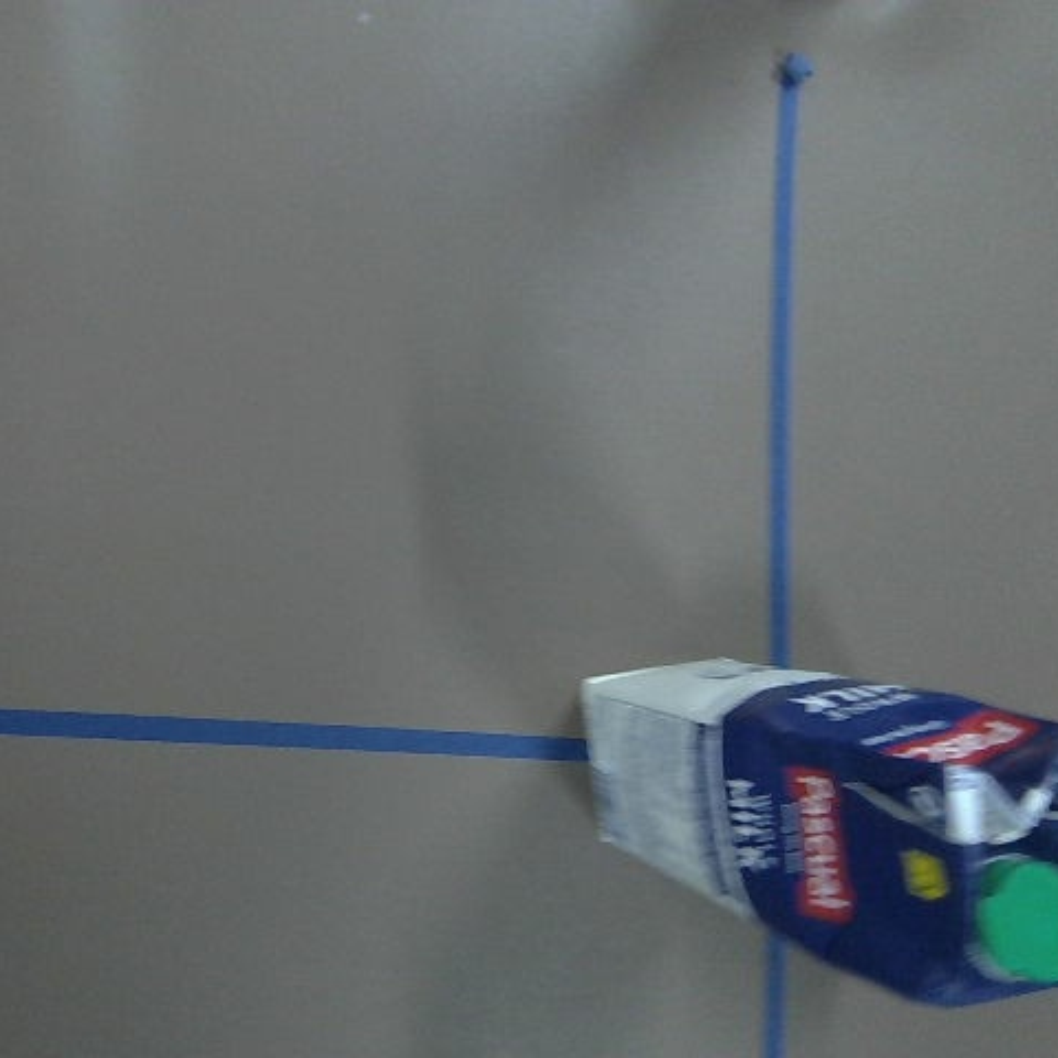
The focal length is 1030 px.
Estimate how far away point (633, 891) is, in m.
0.451
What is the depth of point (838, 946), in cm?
28.8
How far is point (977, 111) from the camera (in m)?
0.508
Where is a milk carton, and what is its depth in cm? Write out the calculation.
Location: (847, 827)
Edge pixels: (812, 953), (860, 681)
Span in pixels = √((860 - 812)² + (953 - 681)²) = 276 px
Real span ≈ 8.2 cm
Depth = focal length × real span / span in pixels = 1030 × 8.2 / 276 = 30.6 cm
